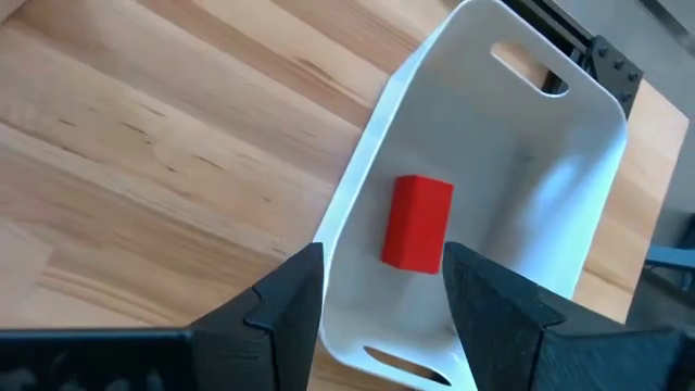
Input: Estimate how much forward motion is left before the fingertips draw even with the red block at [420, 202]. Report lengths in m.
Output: 0.115 m
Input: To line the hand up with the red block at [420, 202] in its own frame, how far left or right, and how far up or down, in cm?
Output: Right 3.1 cm, then down 2.8 cm
